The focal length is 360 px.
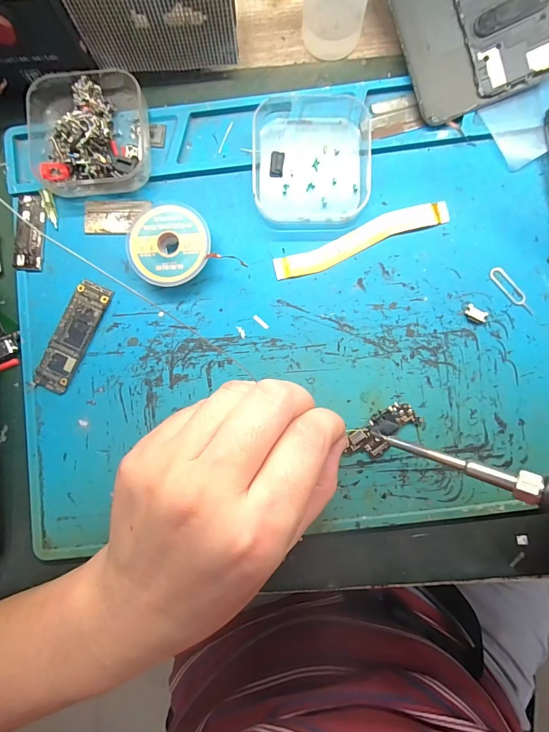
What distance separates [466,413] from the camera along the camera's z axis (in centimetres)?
19.5

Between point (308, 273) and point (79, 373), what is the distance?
0.142m

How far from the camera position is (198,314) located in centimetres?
20.2

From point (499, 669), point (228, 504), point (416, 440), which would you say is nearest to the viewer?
point (228, 504)

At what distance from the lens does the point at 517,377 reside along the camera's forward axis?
0.195m

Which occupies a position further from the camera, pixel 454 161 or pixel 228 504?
pixel 454 161

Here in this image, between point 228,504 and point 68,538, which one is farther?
point 68,538

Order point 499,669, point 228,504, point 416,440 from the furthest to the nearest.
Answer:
point 499,669, point 416,440, point 228,504

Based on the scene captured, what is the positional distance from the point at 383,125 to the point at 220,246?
0.118m

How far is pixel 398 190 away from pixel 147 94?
0.520ft

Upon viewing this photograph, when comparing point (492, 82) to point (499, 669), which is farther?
point (499, 669)

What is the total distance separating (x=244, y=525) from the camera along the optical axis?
12.3 centimetres

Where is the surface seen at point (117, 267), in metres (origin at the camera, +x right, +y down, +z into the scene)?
(-0.090, -0.056, 0.203)

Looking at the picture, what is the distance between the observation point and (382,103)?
0.206 meters

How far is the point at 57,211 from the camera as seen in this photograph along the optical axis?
0.206 metres

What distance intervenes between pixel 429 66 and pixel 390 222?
0.288 ft

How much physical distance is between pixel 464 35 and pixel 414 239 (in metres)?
0.111

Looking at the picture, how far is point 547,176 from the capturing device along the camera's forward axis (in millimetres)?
200

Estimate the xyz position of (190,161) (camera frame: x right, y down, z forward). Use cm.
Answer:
(-4.9, -11.9, 20.6)

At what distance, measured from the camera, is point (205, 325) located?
202mm

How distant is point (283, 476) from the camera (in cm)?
13.1

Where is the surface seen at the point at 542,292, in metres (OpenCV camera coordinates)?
(0.149, -0.041, 0.198)

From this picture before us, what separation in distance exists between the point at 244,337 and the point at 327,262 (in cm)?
6.3
